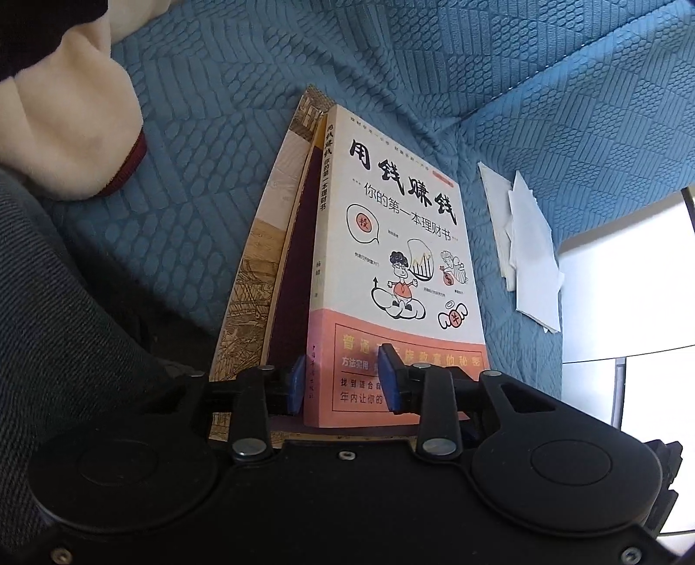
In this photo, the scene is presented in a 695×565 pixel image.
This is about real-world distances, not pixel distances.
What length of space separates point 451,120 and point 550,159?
0.20 m

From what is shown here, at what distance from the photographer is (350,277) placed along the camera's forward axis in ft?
0.56

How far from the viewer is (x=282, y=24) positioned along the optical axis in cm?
25.8

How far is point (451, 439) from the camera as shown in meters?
0.06

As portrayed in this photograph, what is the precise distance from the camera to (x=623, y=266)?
50.7 centimetres

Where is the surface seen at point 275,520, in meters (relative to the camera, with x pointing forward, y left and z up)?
(0.041, 0.011, -0.040)

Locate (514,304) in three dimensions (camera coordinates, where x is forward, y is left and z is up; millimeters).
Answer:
(396, -230, -41)

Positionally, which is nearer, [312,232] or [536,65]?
[312,232]

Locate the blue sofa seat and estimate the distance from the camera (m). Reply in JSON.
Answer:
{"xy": [195, 173], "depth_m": 0.185}

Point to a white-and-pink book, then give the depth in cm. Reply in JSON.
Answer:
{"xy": [391, 243], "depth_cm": 20.3}

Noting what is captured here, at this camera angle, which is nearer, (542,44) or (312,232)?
(312,232)

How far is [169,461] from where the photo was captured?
0.164ft

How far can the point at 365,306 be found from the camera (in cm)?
16.8

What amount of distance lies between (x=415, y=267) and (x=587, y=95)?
0.38 m

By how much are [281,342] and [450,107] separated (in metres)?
0.38

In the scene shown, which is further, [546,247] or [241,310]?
[546,247]

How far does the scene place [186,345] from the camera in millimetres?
166

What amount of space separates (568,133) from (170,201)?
19.97 inches

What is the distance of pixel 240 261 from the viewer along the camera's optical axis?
0.19 metres

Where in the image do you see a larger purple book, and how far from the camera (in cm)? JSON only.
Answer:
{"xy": [291, 282], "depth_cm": 18.5}
